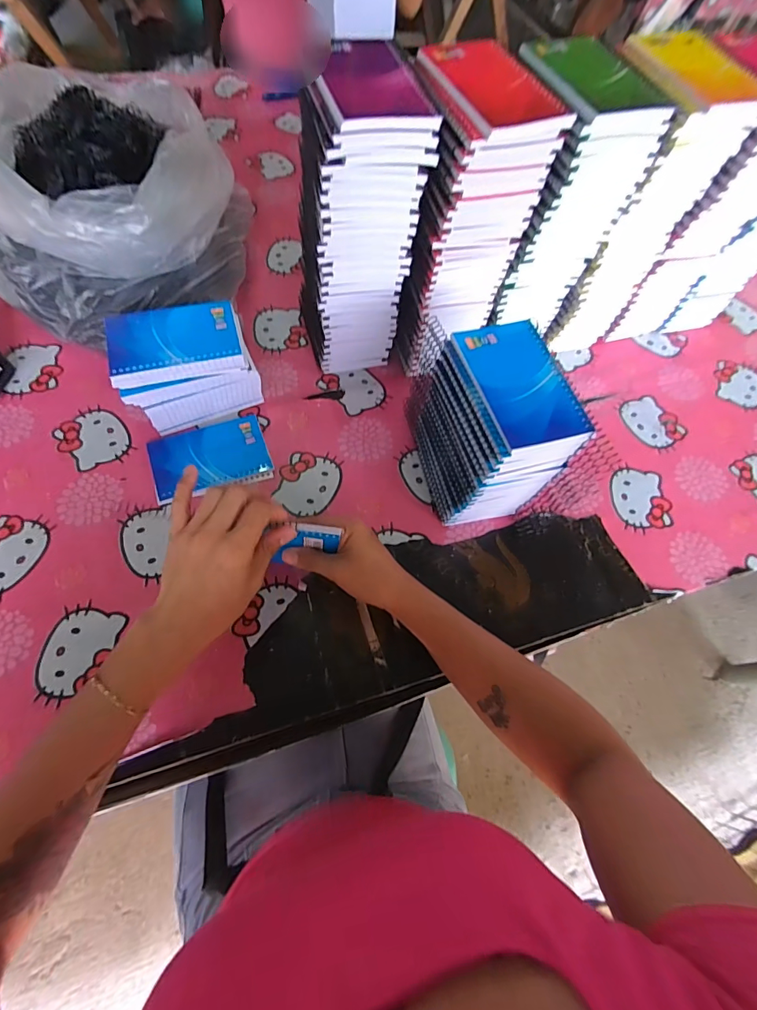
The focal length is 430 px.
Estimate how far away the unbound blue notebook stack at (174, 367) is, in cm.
49.0
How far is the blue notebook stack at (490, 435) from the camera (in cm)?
44.4
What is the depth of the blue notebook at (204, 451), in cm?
50.0
